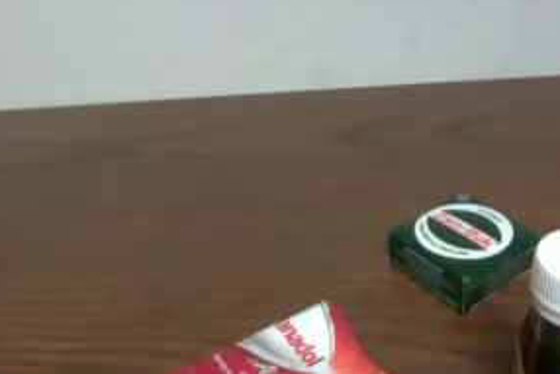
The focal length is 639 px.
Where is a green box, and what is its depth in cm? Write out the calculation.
Position in the image: (458, 249)
Edge pixels: (420, 217), (509, 282)
Span in pixels = √((509 - 420)² + (282 - 217)²) = 110 px
True span ≈ 6.5 cm
Distance = focal length × true span / span in pixels = 639 × 6.5 / 110 = 37.8 cm
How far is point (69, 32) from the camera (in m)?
0.620
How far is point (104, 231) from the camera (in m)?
0.452
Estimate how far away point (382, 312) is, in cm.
35.7
